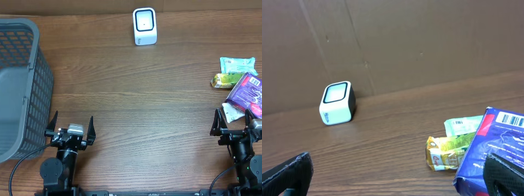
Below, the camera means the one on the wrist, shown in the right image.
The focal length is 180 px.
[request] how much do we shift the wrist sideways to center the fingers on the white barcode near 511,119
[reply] 14.2 cm right, approximately.
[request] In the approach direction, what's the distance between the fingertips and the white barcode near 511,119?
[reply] 11.6 cm along the approach axis.
